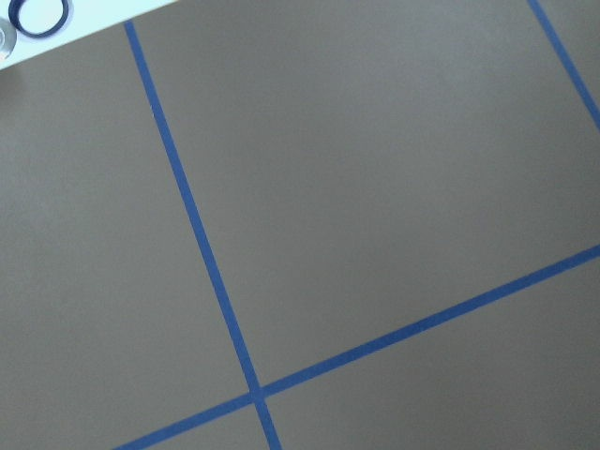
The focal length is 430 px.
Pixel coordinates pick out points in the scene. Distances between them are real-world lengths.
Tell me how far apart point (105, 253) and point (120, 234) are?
0.023 metres

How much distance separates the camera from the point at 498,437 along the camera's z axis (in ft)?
1.265

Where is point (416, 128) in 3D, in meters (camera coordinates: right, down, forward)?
(0.120, -0.100, 0.446)

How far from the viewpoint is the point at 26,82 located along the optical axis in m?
0.471

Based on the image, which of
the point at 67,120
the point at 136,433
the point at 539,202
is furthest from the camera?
the point at 67,120

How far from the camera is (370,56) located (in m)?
0.465

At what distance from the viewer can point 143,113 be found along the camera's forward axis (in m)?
0.459

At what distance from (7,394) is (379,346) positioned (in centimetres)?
35.1

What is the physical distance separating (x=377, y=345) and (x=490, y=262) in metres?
0.134

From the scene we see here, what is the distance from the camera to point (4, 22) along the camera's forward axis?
477mm

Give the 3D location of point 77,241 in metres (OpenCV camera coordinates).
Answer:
(-0.222, 0.015, 0.434)

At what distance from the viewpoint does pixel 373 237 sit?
42.5cm

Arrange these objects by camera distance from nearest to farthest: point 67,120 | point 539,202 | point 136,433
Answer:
point 136,433 < point 539,202 < point 67,120

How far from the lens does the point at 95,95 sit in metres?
0.465

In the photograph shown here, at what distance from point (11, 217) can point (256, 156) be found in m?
0.256

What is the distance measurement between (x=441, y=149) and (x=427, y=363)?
0.687 ft

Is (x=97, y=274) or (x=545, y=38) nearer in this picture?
(x=97, y=274)

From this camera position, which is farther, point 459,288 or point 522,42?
point 522,42

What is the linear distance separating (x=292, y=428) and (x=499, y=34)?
0.453 m

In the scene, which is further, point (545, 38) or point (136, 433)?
point (545, 38)

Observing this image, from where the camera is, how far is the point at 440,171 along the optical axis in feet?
1.431

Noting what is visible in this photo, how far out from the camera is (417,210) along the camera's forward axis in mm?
429

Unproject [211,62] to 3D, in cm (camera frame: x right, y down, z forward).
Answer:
(-9.5, -17.7, 46.9)
